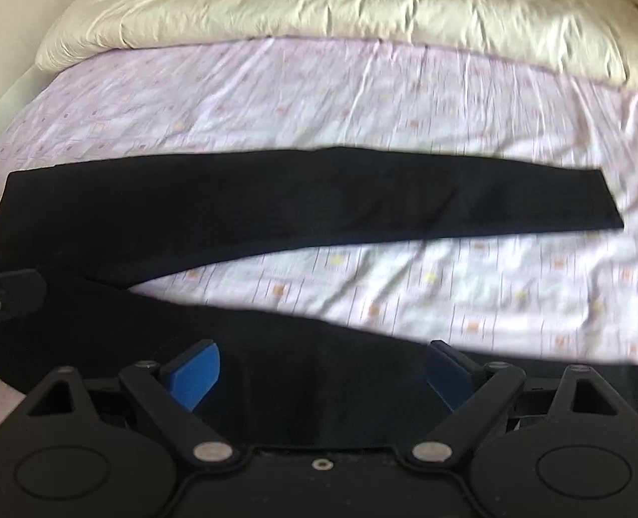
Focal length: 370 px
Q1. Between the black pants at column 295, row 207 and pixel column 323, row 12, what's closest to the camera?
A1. Going with the black pants at column 295, row 207.

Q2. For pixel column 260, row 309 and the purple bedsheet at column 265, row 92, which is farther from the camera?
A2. That would be the purple bedsheet at column 265, row 92.

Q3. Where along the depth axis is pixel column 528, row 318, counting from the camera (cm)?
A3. Estimated at 26.6 cm.

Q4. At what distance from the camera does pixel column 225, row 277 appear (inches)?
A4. I'd estimate 12.7 in.

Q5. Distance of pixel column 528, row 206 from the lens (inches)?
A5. It's roughly 12.5 in from the lens.

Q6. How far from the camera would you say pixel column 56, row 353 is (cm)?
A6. Around 30.5 cm.

